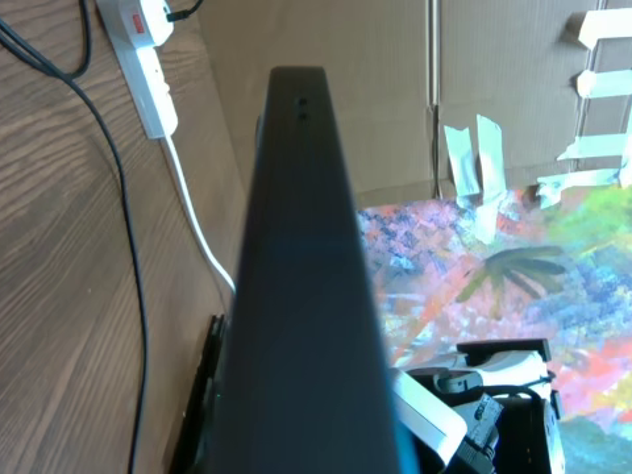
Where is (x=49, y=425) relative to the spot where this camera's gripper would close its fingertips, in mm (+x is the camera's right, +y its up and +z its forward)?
(-180, -96, 191)

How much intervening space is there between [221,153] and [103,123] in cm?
43.2

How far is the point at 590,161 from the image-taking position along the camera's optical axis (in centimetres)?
98.3

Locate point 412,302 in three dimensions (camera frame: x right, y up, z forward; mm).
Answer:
(262, -177, 1171)

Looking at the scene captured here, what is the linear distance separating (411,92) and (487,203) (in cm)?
33.8

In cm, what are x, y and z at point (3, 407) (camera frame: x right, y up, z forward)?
(-18.9, -10.3, 25.0)

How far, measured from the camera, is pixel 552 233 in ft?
3.554

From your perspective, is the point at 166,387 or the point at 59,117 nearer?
the point at 59,117

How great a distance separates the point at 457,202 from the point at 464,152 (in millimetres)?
129

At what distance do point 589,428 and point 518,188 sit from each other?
1025mm

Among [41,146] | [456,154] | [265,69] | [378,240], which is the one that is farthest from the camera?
[378,240]

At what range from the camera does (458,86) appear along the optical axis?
87.8 cm

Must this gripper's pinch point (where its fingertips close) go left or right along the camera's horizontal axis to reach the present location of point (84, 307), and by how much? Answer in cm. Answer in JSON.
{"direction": "left", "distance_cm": 18.5}

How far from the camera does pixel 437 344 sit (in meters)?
1.245

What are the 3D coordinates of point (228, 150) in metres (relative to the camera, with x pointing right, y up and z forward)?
(-0.181, 0.177, 0.876)

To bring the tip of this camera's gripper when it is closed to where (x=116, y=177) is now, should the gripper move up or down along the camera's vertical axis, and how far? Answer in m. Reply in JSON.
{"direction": "up", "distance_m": 0.094}

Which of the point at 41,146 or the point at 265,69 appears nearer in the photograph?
the point at 41,146

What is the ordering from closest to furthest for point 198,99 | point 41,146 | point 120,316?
point 41,146, point 120,316, point 198,99

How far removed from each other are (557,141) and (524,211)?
178 millimetres

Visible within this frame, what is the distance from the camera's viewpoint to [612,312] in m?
1.231

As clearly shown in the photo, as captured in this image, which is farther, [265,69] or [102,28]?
[265,69]

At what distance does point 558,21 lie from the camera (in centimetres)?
83.5

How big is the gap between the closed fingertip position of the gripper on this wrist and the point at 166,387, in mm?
425

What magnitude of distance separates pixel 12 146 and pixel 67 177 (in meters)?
0.058

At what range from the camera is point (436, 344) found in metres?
1.245

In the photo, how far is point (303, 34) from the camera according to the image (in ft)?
2.665

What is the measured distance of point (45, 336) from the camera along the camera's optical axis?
29.4 centimetres
